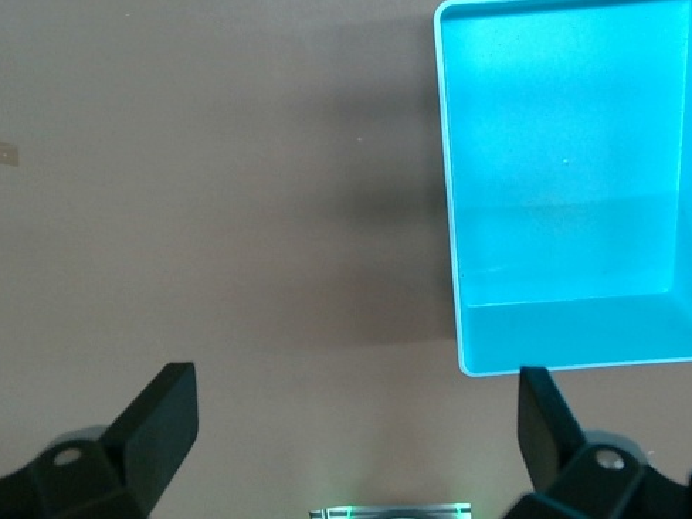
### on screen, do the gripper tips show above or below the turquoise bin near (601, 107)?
below

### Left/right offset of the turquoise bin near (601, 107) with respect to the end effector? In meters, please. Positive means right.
+0.203

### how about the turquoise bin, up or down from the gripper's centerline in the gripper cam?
up

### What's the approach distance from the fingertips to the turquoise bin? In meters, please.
0.357

